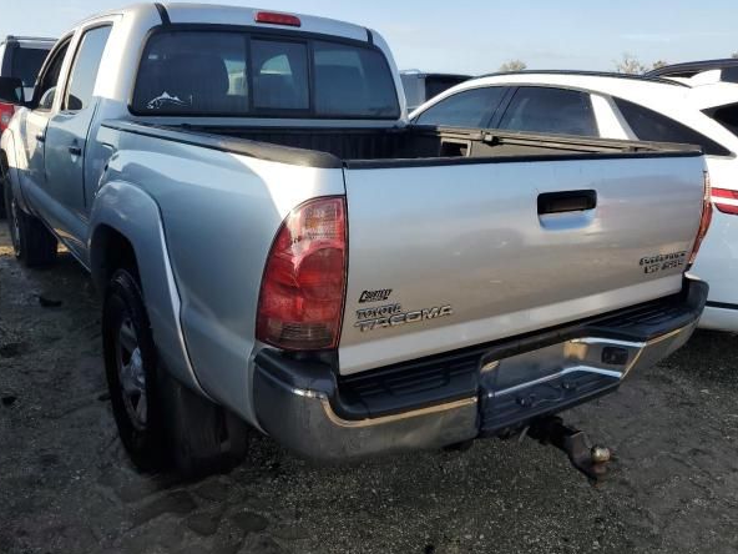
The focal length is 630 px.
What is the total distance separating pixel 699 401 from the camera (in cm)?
358

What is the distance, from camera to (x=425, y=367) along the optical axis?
1963 millimetres

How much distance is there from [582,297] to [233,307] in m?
1.26

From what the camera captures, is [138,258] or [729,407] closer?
[138,258]

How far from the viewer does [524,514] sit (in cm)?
254

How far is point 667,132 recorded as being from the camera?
398 cm

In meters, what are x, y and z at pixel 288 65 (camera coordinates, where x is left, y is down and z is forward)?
(0.47, -1.23, 3.65)

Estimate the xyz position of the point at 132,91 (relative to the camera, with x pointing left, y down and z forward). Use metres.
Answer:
(1.15, -0.90, 3.04)

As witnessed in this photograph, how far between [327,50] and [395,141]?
2.31 feet

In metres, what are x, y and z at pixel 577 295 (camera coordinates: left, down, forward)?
(-0.75, 0.06, 2.27)

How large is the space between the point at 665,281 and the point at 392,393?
1.39 metres

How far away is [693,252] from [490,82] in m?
3.15

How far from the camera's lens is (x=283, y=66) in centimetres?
363

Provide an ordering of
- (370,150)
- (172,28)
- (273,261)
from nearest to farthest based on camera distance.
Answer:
1. (273,261)
2. (172,28)
3. (370,150)

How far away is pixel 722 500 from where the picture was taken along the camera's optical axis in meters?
2.67

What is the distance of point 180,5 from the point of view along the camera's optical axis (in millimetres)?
3251

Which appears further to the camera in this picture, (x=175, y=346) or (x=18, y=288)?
(x=18, y=288)

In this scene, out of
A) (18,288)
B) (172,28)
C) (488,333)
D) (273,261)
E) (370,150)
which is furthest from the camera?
(18,288)

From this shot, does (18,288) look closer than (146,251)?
No

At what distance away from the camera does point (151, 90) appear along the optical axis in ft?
10.2

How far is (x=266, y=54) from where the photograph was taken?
3.54 m

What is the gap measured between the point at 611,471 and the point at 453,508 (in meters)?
0.80

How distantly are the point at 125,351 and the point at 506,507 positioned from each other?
1730mm
